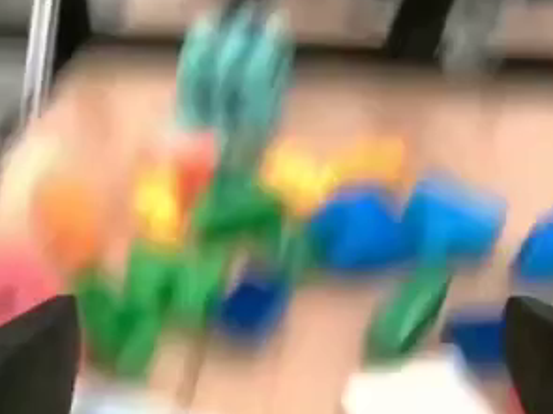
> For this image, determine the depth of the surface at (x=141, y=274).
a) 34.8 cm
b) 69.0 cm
a
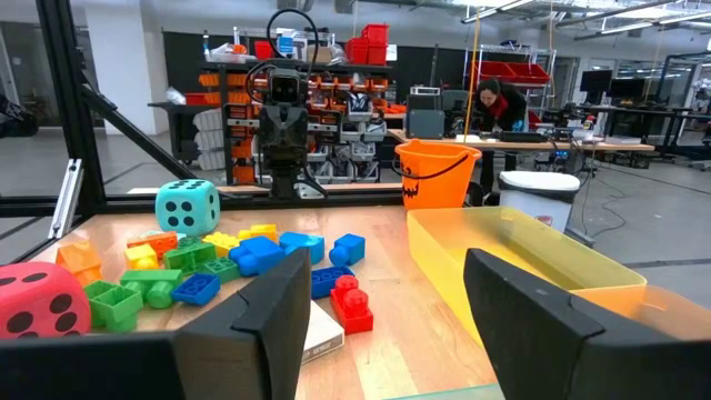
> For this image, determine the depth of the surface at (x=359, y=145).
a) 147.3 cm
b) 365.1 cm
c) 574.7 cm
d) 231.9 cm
d
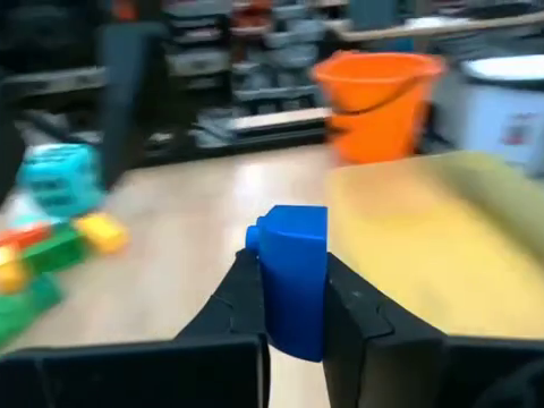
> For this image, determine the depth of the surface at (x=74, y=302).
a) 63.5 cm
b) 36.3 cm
b
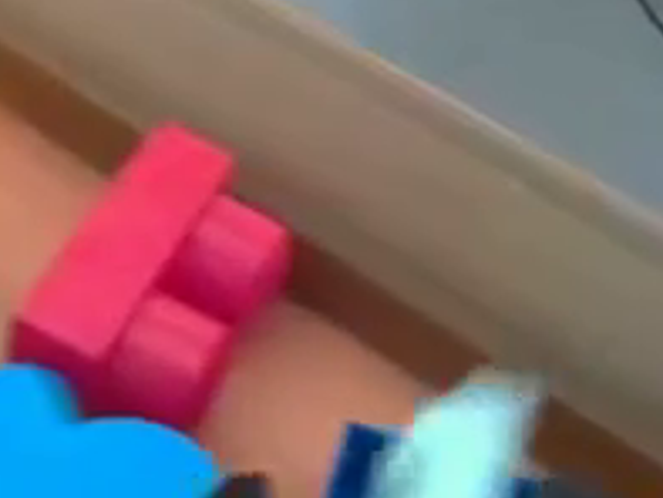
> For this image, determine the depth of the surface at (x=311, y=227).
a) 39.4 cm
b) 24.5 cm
b
